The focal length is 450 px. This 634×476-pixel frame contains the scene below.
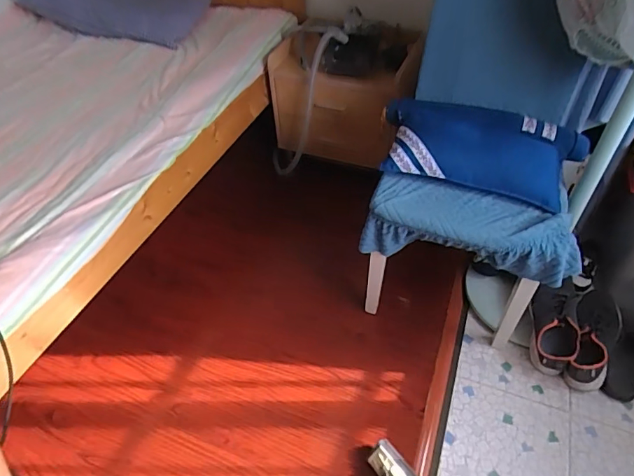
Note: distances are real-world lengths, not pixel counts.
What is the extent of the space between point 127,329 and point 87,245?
0.461 m

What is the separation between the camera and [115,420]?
3.981 ft

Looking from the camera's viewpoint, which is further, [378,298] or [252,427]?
[378,298]

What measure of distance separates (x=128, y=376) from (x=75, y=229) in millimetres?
477

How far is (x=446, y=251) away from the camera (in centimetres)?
156.0

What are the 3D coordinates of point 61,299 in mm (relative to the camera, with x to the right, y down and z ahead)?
(-611, 147, 1070)

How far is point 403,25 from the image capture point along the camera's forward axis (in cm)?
197.3

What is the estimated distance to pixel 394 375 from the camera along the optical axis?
1.271m

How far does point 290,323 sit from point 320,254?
28.8 centimetres

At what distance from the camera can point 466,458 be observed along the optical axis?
44.04 inches

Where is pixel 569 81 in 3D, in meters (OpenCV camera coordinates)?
(0.676, -0.418, 1.192)

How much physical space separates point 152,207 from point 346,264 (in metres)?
0.667

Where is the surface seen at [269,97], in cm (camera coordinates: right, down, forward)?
(-19.9, -58.1, 184.9)

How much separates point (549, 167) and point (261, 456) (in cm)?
102.9

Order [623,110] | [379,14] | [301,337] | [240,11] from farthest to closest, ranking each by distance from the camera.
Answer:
[240,11] → [379,14] → [301,337] → [623,110]

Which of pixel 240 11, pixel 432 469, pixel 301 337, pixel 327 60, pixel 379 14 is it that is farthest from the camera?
pixel 240 11

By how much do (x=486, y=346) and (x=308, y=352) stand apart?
0.539 metres

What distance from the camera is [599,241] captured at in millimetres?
1498

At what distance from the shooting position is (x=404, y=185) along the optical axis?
3.707ft

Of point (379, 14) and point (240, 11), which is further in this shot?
point (240, 11)

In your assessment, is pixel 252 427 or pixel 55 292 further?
pixel 252 427

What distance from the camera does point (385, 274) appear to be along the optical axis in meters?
1.510

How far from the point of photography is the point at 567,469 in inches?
43.23
